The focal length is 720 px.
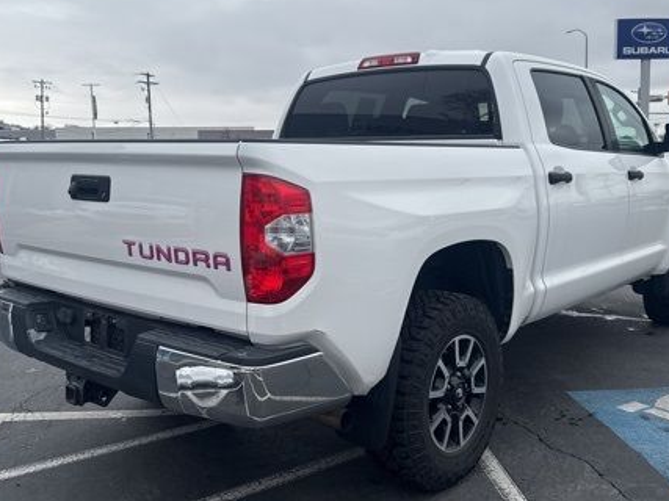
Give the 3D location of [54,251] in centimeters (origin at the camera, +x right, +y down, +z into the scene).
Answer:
(-128, 0, 329)

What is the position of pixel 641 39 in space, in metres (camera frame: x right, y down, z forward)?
(9.08, -6.24, 21.16)

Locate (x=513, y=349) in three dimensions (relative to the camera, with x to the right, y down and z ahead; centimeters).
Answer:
(136, 76, 553)

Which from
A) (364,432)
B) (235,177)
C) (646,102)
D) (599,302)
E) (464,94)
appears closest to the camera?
(235,177)

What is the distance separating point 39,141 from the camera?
329 cm

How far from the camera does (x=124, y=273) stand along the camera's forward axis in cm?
297

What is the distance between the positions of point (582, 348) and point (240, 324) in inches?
150

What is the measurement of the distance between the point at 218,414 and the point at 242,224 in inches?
25.8

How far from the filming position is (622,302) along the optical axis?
7.31 meters

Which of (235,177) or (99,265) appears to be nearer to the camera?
(235,177)

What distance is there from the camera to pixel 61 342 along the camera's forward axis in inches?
126

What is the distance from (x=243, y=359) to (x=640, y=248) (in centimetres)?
356

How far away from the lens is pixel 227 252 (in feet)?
8.29

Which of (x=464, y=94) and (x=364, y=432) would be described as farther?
(x=464, y=94)

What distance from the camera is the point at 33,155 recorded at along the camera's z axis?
3294 millimetres

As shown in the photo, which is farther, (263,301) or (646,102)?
(646,102)

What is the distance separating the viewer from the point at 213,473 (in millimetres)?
3534

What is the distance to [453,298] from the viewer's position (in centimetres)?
321

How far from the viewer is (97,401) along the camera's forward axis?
10.7 ft

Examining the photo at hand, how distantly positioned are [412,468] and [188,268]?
4.19 ft

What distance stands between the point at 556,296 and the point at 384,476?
1380mm

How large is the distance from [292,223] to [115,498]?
170 centimetres

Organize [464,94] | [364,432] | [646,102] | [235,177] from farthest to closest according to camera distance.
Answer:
[646,102] > [464,94] > [364,432] > [235,177]
